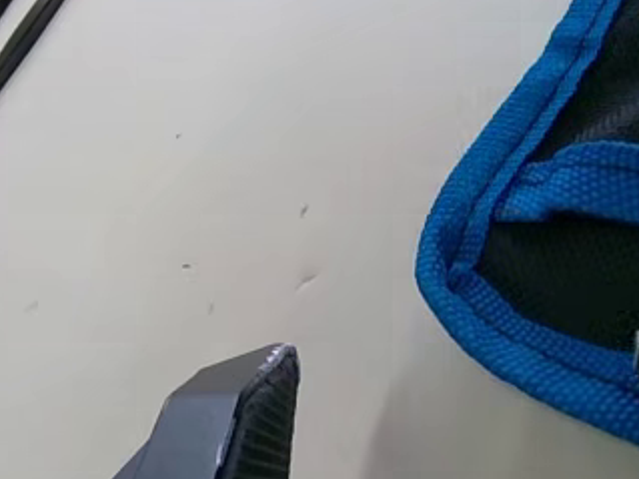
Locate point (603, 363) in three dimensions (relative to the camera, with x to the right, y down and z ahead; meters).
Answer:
(0.038, 0.017, 0.103)

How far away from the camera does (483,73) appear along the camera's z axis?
6.20 inches

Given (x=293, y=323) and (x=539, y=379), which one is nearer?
(x=539, y=379)

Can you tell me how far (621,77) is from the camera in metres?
0.128

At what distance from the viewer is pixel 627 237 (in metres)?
0.107

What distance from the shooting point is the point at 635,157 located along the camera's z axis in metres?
0.107

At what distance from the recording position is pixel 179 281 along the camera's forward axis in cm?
17.1

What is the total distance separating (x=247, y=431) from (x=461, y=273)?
1.98 inches

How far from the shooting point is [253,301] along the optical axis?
15.5cm

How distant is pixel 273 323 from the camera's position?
148 mm

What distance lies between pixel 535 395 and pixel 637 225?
2.8 centimetres

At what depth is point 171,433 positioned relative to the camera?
0.253ft

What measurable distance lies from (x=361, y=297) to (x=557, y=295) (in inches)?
1.61

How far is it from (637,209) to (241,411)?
0.061m

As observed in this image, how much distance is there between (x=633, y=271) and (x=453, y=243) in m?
0.028

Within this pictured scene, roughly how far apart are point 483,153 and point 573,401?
0.045 m

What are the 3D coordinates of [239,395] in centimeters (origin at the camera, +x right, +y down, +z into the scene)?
(-0.9, 1.8, 8.9)

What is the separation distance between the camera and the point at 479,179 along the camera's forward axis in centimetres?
12.6

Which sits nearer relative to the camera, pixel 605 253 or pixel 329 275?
pixel 605 253

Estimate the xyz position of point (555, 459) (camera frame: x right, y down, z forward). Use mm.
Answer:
(33, 31, 105)

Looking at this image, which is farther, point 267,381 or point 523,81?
point 523,81
